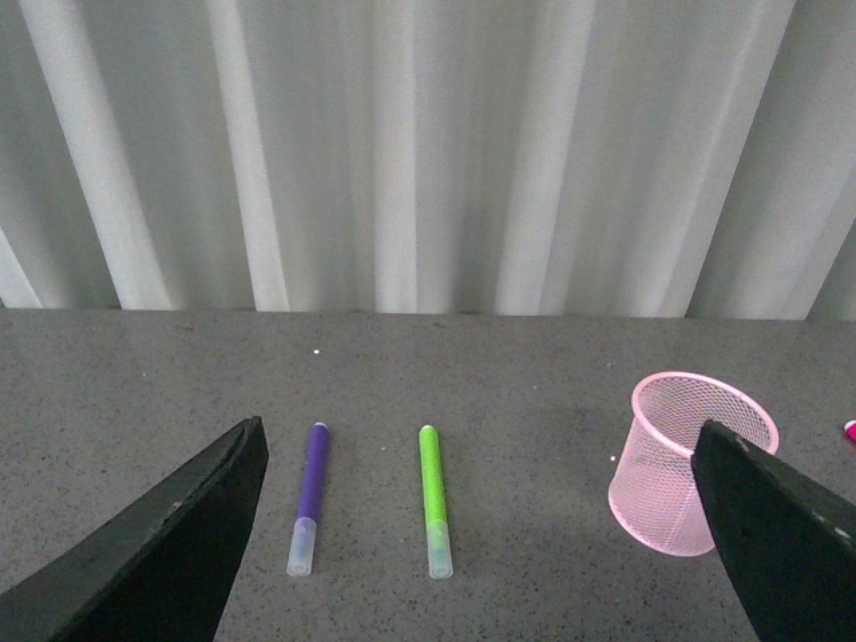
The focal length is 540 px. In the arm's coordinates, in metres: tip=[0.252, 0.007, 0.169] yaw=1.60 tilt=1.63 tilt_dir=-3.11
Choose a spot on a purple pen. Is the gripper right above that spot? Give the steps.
Purple pen: at (312, 487)
Spot straight below the gripper: below the image
Error right in the image ≈ -0.090 m
Error up in the image ≈ 0.225 m
Image right, in the arm's axes = (cos(yaw), sin(yaw)) = (cos(1.60), sin(1.60)) = (-0.029, 1.000)
Image up, in the arm's axes = (-sin(yaw), cos(yaw)) = (-1.000, -0.029)
Move = error right × image right + error up × image up = -0.090 × (-0.029, 1.000) + 0.225 × (-1.000, -0.029) = (-0.222, -0.097) m
New position = tip + move = (0.252, 0.007) + (-0.222, -0.097) = (0.030, -0.090) m
Length of the move = √((-0.222)² + (-0.097)²) = 0.242 m
Lined up (within 0.02 m)? 0.242 ≥ 0.02, so no
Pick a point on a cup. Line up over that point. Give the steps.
Cup: at (661, 514)
Spot straight below the gripper: below the image
Error right in the image ≈ 0.154 m
Error up in the image ≈ 0.183 m
Image right, in the arm's axes = (cos(yaw), sin(yaw)) = (cos(1.60), sin(1.60)) = (-0.029, 1.000)
Image up, in the arm's axes = (-sin(yaw), cos(yaw)) = (-1.000, -0.029)
Move = error right × image right + error up × image up = 0.154 × (-0.029, 1.000) + 0.183 × (-1.000, -0.029) = (-0.187, 0.149) m
New position = tip + move = (0.252, 0.007) + (-0.187, 0.149) = (0.065, 0.156) m
Length of the move = √((-0.187)² + 0.149²) = 0.239 m
Lined up already (within 0.02 m)? 0.239 ≥ 0.02, so no
